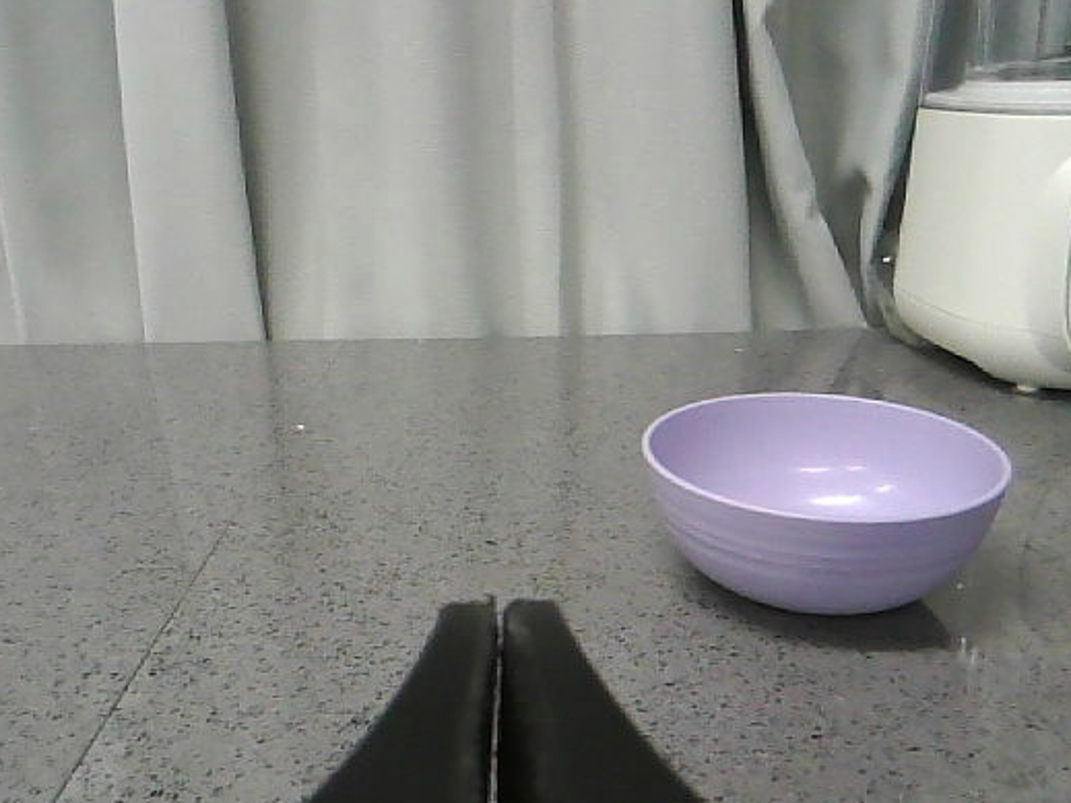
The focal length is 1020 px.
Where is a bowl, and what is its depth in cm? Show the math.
Position in the image: (863, 527)
Edge pixels: (654, 495), (996, 512)
Span in the image = sqrt((996 - 654)**2 + (512 - 495)**2) = 342 px
True span ~ 11.7 cm
Distance from the camera = focal length * true span / span in the image = 1020 * 11.7 / 342 = 34.9 cm
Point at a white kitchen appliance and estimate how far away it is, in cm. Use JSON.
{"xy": [1028, 273], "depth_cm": 57.9}
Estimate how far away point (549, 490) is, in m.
0.506
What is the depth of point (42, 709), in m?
0.342
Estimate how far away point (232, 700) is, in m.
0.343
